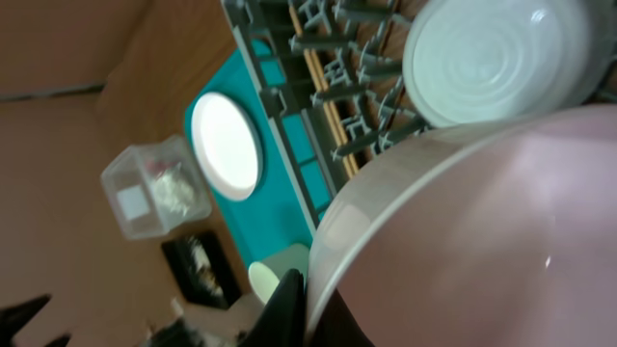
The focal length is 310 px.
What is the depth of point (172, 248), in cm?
85.2
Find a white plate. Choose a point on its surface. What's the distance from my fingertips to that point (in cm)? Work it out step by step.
Where the fingertips would meet: pixel (305, 287), depth ≈ 9.5 cm
White plate: pixel (226, 138), depth ≈ 54.1 cm
Forward = object depth - fingertip depth = 54.1 - 9.5 = 44.6 cm
Right of the fingertips ≈ -13.8 cm
Down from the fingertips ≈ -9.3 cm
Straight-line distance = √(forward² + right² + down²) = √(44.6² + (-13.8)² + (-9.3)²) = 47.6 cm
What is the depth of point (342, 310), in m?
0.067
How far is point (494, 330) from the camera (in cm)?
11.4
